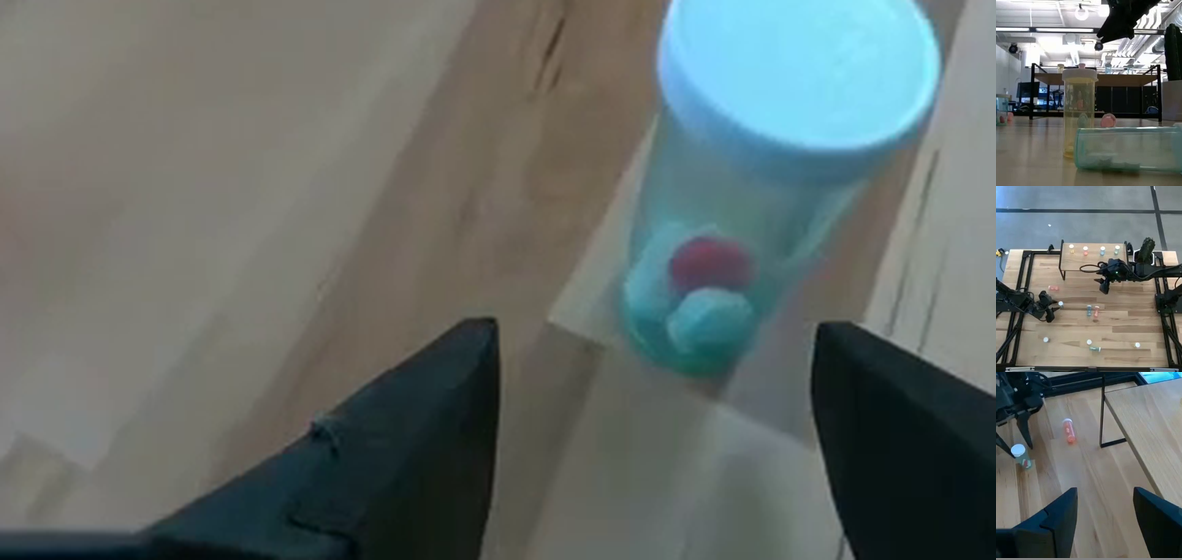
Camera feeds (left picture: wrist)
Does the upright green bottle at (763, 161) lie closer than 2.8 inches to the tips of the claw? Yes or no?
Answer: yes
